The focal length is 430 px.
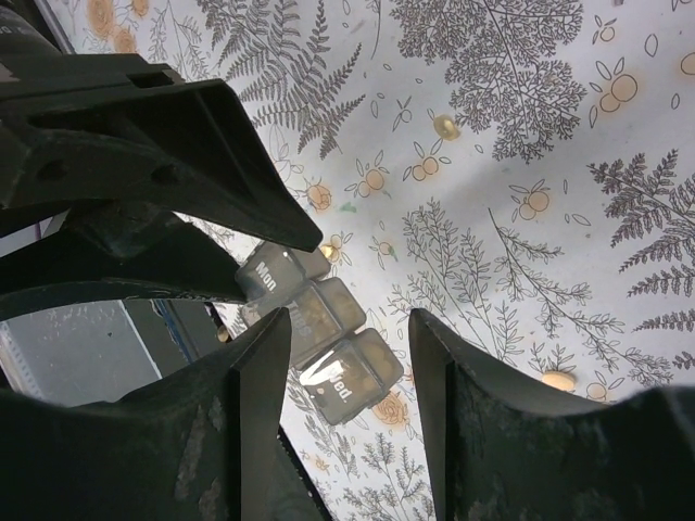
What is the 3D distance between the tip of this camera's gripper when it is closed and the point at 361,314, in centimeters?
4.0

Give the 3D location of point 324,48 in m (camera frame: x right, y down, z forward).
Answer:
(-0.017, -0.132, 0.257)

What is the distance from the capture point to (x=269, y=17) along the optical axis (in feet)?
0.894

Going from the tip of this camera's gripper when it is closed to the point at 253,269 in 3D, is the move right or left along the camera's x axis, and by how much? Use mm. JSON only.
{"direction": "left", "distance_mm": 44}

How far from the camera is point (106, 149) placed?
0.361 ft

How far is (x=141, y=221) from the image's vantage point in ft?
0.626

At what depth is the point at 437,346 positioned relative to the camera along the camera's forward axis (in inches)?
4.15

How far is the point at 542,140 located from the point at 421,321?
13.3 cm

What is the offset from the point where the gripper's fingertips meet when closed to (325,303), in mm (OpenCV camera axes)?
(-9, -3, 30)

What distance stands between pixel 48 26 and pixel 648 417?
1.769 ft

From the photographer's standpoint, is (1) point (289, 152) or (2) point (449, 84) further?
(1) point (289, 152)

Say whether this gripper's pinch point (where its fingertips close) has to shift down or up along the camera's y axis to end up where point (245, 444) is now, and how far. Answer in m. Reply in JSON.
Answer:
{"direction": "down", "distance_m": 0.020}

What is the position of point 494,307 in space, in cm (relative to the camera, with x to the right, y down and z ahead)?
(8.1, 2.4, 24.1)

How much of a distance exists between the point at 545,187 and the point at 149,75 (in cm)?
18.3

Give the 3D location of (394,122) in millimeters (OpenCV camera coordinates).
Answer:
(25, -83, 246)

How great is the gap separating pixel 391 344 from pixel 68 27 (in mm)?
408

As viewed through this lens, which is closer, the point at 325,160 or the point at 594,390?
the point at 594,390

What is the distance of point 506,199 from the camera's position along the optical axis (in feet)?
0.733

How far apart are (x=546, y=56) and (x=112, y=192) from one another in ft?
0.637

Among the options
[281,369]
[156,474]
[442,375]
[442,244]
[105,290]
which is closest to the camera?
[156,474]

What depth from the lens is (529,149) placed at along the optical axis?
0.212 metres

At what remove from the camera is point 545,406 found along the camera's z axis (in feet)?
0.214

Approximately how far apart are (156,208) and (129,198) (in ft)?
0.246

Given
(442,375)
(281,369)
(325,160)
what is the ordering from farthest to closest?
(325,160) → (281,369) → (442,375)

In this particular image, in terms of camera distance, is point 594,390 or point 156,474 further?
point 594,390

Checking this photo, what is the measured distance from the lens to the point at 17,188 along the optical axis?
0.099 m

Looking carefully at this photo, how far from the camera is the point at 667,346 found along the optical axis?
201 mm
